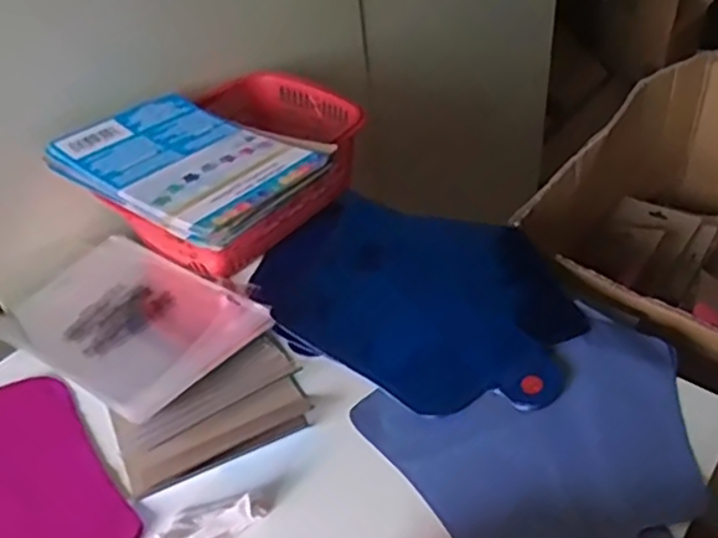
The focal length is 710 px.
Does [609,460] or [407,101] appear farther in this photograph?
[407,101]

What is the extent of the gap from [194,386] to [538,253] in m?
0.315

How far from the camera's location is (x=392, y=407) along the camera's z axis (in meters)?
0.509

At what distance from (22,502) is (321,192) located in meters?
0.332

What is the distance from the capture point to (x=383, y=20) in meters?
1.319

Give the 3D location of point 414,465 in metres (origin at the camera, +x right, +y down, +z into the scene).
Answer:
(0.039, 0.134, 0.475)

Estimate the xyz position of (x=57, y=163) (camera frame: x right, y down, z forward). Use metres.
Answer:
(-0.217, -0.075, 0.602)

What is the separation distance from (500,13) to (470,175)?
1.168 feet

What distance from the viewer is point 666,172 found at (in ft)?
3.454

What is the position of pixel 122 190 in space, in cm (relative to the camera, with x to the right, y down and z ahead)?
(-16.2, -5.3, 56.4)

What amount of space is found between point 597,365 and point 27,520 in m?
0.393

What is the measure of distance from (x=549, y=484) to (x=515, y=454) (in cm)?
3.3

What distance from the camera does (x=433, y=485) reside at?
462mm

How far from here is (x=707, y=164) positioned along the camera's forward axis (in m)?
1.012

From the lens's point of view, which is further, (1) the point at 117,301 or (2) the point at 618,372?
(1) the point at 117,301

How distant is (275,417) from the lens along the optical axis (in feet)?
1.675

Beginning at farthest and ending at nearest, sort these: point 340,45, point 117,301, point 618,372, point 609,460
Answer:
point 340,45 → point 117,301 → point 618,372 → point 609,460

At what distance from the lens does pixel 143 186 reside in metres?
0.565

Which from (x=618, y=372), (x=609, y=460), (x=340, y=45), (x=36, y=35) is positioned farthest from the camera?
(x=340, y=45)

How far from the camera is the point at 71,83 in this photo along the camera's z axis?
0.789 m

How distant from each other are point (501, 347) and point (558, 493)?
0.135m

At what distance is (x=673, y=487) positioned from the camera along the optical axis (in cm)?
42.8

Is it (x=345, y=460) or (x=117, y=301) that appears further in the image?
(x=117, y=301)
